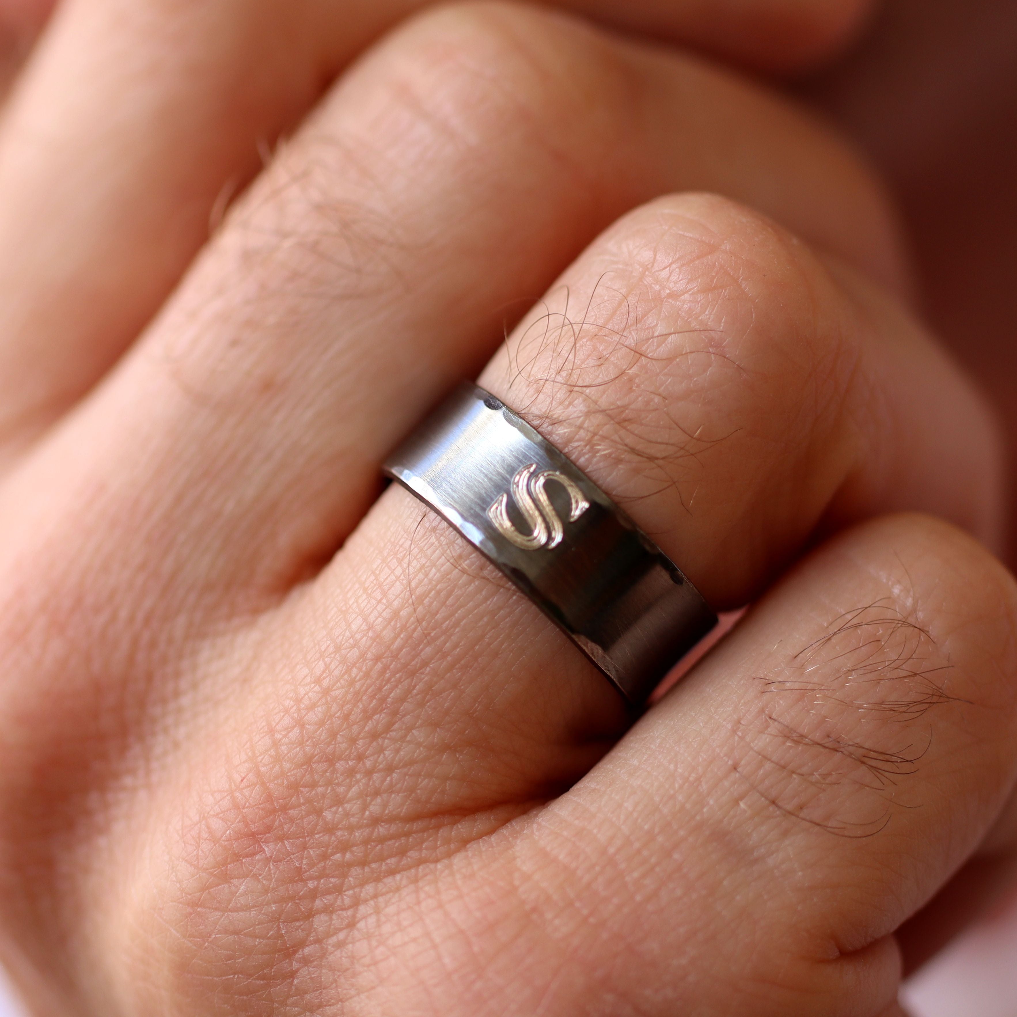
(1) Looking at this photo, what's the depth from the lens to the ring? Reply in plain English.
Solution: Around 9.1 cm.
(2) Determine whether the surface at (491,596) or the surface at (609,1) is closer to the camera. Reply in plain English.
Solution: The surface at (491,596) sits closer.
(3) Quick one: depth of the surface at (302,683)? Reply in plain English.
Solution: Roughly 9.5 cm.
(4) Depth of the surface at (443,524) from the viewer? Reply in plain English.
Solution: I'd estimate 9.5 cm.
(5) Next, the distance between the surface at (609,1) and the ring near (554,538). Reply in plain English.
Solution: approx 5.2 cm
